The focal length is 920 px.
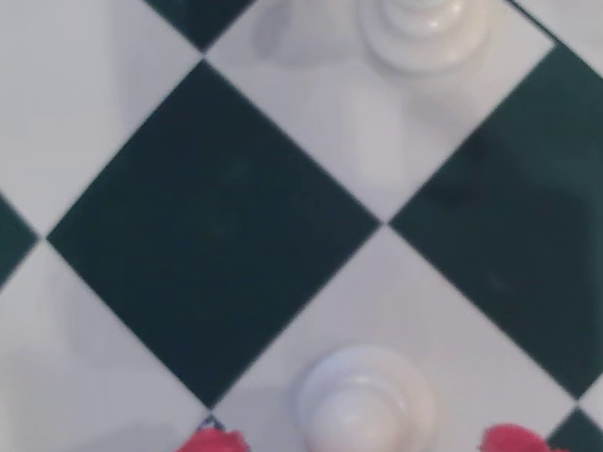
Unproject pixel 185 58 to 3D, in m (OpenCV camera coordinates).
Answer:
(-0.018, -0.025, 0.135)

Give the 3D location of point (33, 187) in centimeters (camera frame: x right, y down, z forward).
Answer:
(-4.2, -0.6, 13.7)

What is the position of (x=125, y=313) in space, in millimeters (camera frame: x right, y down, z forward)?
(-26, 13, 133)

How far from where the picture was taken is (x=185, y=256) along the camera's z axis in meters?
0.133

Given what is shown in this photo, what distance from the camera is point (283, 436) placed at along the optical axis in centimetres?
12.9

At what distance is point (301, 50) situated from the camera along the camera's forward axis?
133mm

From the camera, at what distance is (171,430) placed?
0.131m

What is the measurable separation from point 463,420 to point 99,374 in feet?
0.177

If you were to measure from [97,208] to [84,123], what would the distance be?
1.4 cm

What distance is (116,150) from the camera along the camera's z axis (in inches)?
5.35

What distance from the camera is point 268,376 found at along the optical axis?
12.9 centimetres

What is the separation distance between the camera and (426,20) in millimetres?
119

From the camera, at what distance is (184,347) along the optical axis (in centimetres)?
13.2

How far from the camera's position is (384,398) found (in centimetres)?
10.3

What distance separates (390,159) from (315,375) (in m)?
0.032

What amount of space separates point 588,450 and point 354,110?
2.33 inches

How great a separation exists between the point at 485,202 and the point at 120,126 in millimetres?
55
